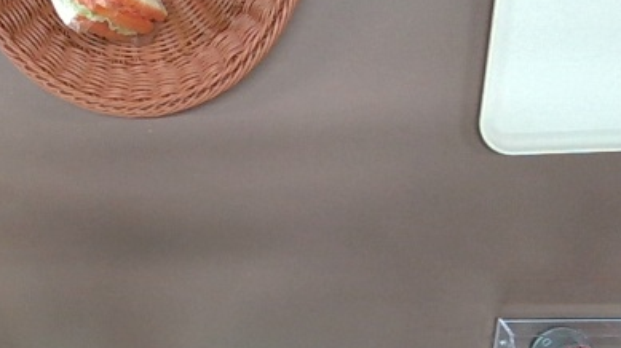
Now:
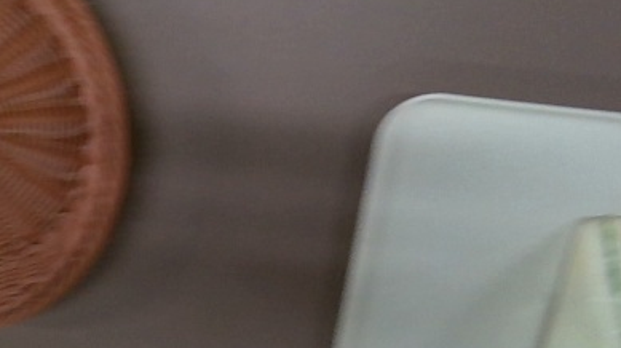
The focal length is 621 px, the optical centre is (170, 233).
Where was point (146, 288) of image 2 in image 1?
[320, 53]
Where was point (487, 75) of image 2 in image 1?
out of view
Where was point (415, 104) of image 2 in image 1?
out of view
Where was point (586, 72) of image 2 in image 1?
out of view
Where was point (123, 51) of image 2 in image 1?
out of view
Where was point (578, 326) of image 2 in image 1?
out of view
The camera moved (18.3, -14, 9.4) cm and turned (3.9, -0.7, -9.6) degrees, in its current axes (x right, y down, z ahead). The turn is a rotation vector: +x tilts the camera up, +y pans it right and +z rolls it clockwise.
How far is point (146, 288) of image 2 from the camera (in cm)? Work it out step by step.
Match in image 1: (320, 53)
Lens distortion: small
Corrected for the turn = (320, 53) rotated by (-3.9, 0.7, 9.6) degrees = (350, 125)
Shift in x = 350 - 146 = 204 px
Pixels from centre = 350 - 170 = 180 px
Depth = (focal length × move right - pixels from centre × move ahead) / shift = (621 × 18.3 - 180 × 9.4) / 204 = (11364.3 - 1692) / 204 = 9672.3 / 204 = 47.4 cm
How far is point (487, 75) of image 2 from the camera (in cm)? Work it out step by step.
Match in image 1: out of view, so can't triangulate
Depth by eye ≈ 38.4 cm
